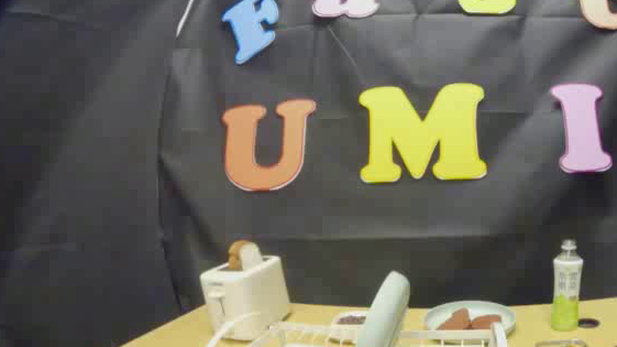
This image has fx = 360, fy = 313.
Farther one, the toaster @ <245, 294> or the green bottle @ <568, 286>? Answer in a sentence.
Comparing the toaster @ <245, 294> with the green bottle @ <568, 286>, the object at greater depth is the toaster.

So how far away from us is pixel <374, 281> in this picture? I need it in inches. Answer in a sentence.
Pixel <374, 281> is at a depth of 36.1 inches.

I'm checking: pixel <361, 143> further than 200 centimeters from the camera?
nope

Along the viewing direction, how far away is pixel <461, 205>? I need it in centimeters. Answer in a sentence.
Pixel <461, 205> lies at roughly 84.8 centimeters from the camera.

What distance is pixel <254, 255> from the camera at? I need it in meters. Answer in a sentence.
Along the camera's viewing axis, pixel <254, 255> is 0.801 meters out.

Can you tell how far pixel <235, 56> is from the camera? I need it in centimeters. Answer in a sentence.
Seen from the camera, pixel <235, 56> lies at a depth of 116.8 centimeters.

